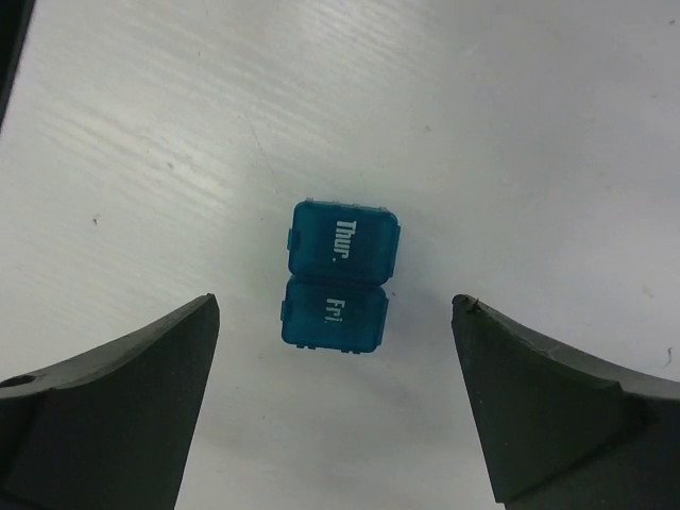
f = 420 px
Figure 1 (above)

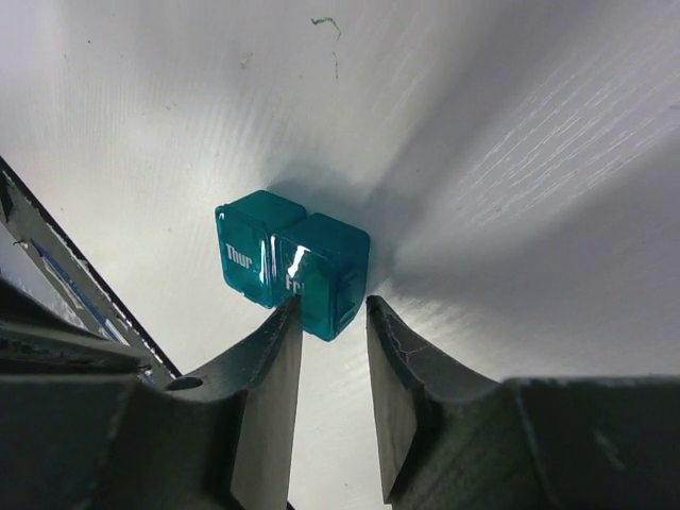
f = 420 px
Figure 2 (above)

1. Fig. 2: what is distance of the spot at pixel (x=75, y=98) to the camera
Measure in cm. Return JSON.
{"value_cm": 23.4}
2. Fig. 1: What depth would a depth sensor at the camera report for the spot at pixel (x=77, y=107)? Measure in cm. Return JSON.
{"value_cm": 16.0}
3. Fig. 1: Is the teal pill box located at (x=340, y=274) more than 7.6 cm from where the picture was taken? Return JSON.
{"value": true}
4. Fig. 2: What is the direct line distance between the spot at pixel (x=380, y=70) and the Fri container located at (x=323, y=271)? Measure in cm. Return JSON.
{"value_cm": 6.2}
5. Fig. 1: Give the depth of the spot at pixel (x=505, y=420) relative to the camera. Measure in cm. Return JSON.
{"value_cm": 10.4}
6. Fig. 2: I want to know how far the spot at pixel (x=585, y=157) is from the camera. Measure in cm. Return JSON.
{"value_cm": 9.5}
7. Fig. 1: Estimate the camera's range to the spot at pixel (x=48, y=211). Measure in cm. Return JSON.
{"value_cm": 17.1}
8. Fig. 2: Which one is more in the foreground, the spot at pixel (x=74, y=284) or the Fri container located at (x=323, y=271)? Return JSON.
{"value": "Fri container located at (x=323, y=271)"}
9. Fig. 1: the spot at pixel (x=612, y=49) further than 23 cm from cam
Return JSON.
{"value": false}
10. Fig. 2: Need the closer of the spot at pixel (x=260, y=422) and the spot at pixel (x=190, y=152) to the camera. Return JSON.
{"value": "spot at pixel (x=260, y=422)"}
